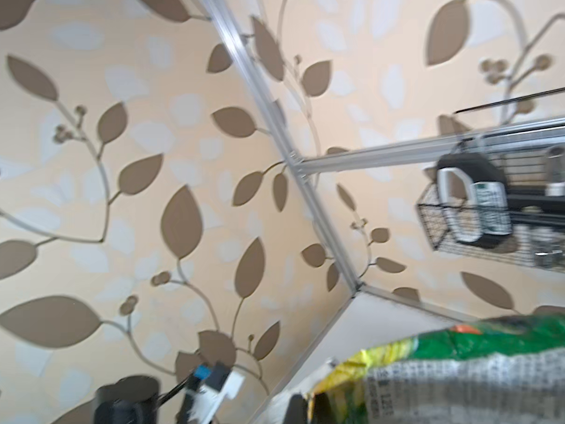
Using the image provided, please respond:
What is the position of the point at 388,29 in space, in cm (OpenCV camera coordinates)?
(17.0, -27.0, 50.0)

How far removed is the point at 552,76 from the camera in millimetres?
372

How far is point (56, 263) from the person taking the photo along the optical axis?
0.621m

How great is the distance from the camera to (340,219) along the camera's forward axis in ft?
2.939

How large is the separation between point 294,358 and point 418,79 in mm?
762

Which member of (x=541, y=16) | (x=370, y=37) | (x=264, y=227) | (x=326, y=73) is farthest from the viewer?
(x=264, y=227)

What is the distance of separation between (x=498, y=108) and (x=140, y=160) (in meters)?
0.661

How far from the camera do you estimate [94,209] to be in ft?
2.140

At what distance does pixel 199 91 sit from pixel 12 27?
31.4 cm

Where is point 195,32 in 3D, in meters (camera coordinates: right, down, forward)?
(-0.191, -0.376, 0.751)

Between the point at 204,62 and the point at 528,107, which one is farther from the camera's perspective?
the point at 204,62

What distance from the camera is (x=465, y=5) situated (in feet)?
1.333

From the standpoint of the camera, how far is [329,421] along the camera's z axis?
7.7cm

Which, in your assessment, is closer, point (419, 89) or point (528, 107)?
point (528, 107)

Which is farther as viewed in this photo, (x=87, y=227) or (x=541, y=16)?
(x=87, y=227)

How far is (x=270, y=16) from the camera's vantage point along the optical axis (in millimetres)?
672

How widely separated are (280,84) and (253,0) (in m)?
0.163

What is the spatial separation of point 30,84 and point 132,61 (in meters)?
0.176

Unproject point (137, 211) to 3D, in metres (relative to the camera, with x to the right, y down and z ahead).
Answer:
(-0.301, 0.001, 0.692)

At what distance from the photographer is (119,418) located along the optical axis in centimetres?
36.4

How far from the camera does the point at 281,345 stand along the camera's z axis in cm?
89.2

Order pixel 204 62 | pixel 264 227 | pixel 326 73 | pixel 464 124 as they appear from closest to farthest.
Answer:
pixel 464 124, pixel 326 73, pixel 204 62, pixel 264 227

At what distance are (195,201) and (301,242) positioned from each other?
12.85 inches
